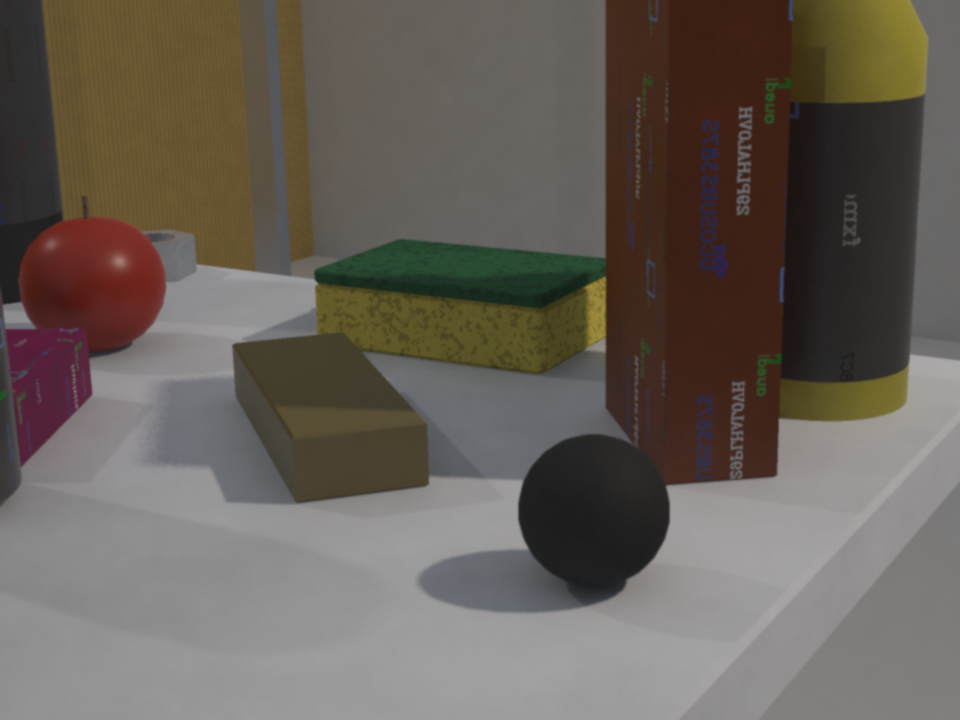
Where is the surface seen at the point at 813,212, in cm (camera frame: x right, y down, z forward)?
(11.9, -5.3, 55.2)

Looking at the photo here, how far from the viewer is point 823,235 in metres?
0.553

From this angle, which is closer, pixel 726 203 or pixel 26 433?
pixel 726 203

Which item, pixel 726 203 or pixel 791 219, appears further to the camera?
pixel 791 219

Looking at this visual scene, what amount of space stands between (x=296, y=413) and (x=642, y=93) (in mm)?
156

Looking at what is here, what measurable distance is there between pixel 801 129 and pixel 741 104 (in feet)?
0.240

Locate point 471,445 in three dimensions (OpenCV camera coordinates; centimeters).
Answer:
(-0.3, 3.1, 55.5)

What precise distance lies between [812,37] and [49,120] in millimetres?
412

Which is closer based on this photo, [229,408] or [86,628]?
[86,628]

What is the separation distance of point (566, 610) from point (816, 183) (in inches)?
8.08

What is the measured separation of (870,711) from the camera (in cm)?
214.0

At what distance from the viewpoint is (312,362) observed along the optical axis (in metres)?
0.579

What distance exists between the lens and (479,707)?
0.373 m

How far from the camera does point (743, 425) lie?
51.0cm

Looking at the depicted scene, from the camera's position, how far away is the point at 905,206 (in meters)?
0.559

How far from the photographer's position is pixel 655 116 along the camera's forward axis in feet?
1.614

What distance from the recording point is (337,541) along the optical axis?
473 mm

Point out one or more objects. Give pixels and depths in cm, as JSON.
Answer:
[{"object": "sponge", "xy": [465, 304], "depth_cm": 64.4}, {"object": "ball", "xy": [594, 510], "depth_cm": 41.4}]
